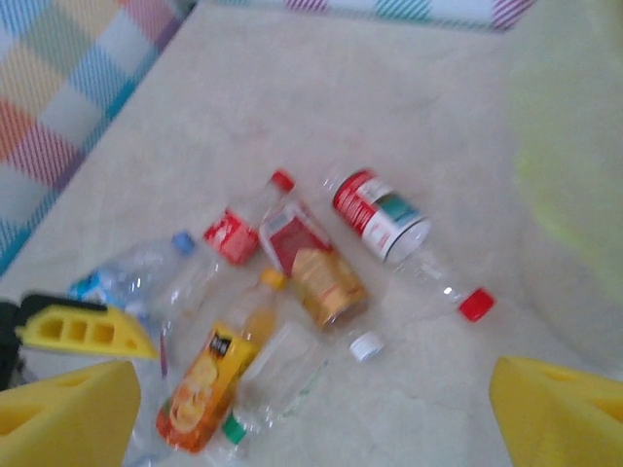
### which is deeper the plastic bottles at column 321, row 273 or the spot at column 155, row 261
The spot at column 155, row 261.

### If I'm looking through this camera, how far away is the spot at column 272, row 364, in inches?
17.0 inches.

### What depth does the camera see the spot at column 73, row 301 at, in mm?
200 millimeters.

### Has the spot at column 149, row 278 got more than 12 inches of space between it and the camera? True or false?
True.

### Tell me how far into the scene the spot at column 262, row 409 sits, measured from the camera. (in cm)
41.6 centimeters.

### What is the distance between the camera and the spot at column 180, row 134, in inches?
24.7 inches.

